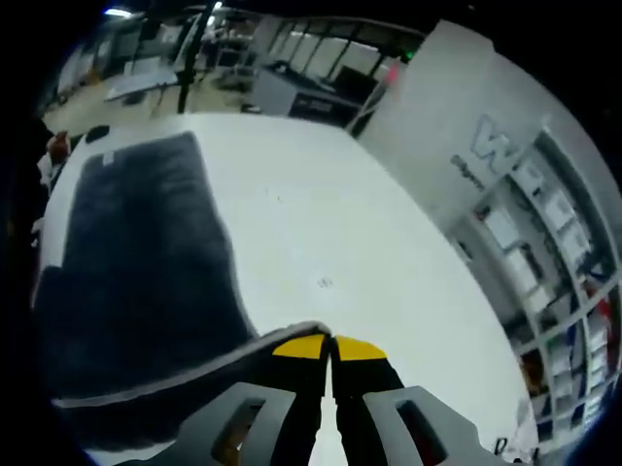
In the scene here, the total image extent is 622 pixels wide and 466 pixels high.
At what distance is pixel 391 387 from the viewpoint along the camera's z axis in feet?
0.186

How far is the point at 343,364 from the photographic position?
0.247ft

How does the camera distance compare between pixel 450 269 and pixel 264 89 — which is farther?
pixel 264 89

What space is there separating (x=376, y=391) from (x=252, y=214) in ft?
1.150

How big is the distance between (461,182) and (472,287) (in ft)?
6.124

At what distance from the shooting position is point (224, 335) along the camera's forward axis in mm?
213

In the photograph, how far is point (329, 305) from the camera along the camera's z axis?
31.3cm

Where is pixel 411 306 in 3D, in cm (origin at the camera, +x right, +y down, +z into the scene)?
(18.1, 13.3, 39.0)

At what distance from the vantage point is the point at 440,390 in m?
0.282

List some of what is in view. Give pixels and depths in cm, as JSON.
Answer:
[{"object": "white bench", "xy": [330, 223], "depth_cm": 43.4}, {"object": "white wall", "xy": [466, 107], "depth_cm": 151.4}]

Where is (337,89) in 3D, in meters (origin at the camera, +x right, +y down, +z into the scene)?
(0.167, -1.982, 2.130)

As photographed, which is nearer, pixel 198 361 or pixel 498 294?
pixel 198 361

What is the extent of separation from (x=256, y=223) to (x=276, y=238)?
0.045 meters

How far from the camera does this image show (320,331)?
0.114 m

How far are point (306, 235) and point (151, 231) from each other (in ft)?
0.909

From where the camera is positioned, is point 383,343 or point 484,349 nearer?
point 383,343

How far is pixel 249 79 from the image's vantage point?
2175 mm

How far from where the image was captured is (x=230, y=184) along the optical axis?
0.375 m
